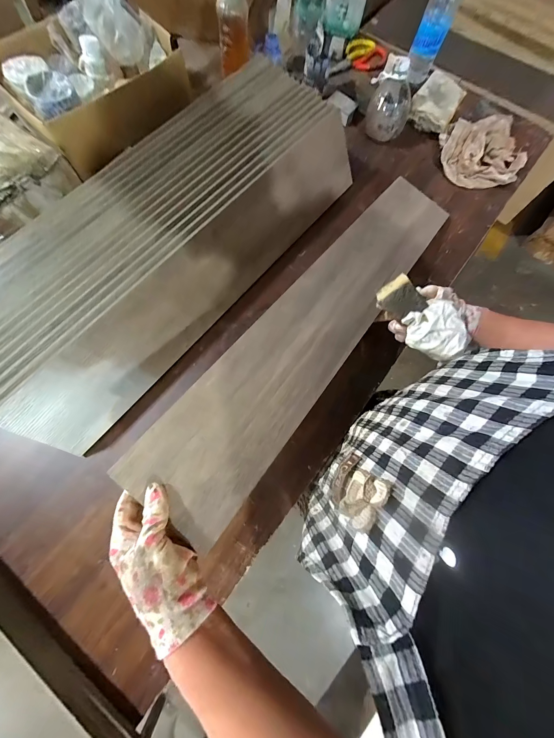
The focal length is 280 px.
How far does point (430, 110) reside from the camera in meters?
0.590

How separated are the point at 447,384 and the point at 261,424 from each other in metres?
0.211

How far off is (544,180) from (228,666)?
5.652ft

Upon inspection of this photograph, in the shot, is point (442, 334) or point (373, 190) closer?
point (442, 334)

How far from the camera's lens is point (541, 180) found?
3.590 ft

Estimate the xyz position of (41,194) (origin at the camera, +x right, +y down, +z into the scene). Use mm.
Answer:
(-423, -313, 496)

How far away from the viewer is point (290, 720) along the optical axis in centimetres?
22.9

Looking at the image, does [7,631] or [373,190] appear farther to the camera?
[373,190]

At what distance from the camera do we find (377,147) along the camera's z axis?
0.635 meters

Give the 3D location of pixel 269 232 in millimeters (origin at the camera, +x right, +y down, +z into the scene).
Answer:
(-15, -263, 533)

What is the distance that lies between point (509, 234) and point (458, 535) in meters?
1.985

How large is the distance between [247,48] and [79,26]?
32.4cm

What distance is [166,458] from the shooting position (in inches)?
12.32

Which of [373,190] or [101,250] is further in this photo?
[373,190]

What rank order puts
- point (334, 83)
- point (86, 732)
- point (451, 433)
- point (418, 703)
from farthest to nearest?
point (334, 83), point (86, 732), point (451, 433), point (418, 703)

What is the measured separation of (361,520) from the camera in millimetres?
210

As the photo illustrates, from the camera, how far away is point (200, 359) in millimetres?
505

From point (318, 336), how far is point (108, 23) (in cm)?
68.4

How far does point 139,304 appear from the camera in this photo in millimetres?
412

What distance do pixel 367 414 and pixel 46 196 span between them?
2.192ft

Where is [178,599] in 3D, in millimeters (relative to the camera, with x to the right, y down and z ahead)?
(-87, 204, 244)

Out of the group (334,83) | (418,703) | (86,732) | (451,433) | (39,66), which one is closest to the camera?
(418,703)

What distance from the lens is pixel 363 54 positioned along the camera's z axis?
68.2cm
